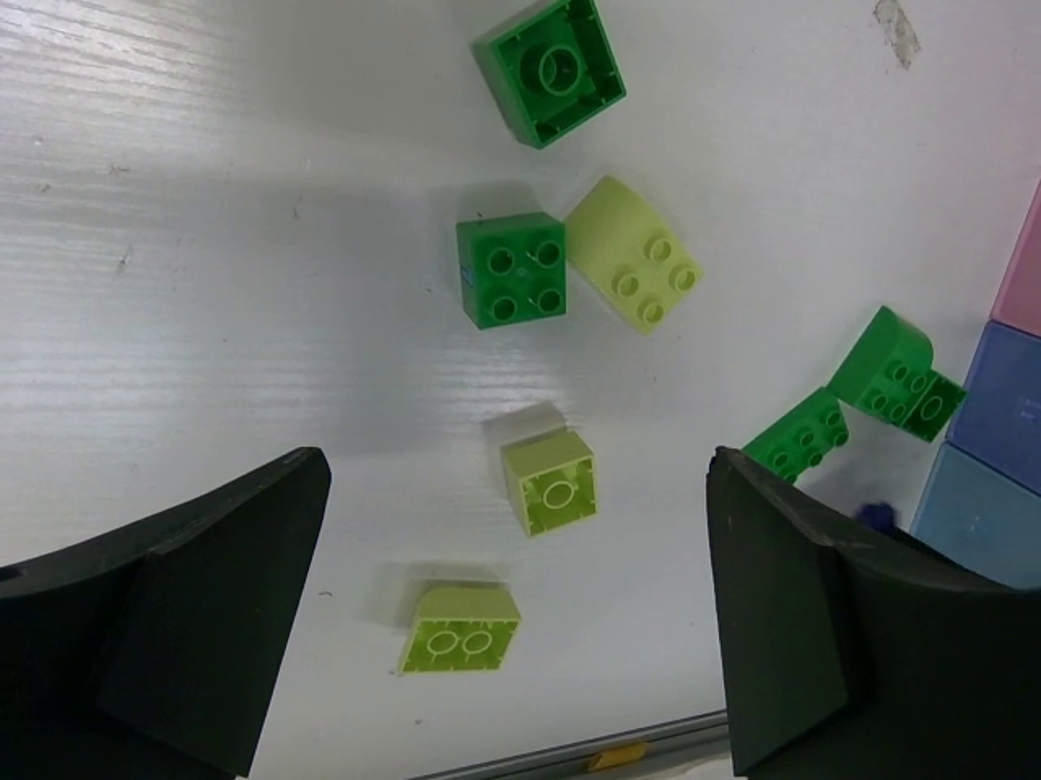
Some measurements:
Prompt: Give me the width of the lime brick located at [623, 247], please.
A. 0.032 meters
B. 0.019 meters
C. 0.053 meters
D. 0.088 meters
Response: A. 0.032 meters

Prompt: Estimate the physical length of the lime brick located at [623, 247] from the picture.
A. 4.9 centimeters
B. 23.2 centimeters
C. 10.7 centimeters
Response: A. 4.9 centimeters

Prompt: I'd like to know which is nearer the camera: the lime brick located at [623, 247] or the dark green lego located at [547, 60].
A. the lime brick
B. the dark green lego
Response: B. the dark green lego

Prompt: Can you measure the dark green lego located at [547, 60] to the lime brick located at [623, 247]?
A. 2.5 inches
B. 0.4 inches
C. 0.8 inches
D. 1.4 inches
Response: A. 2.5 inches

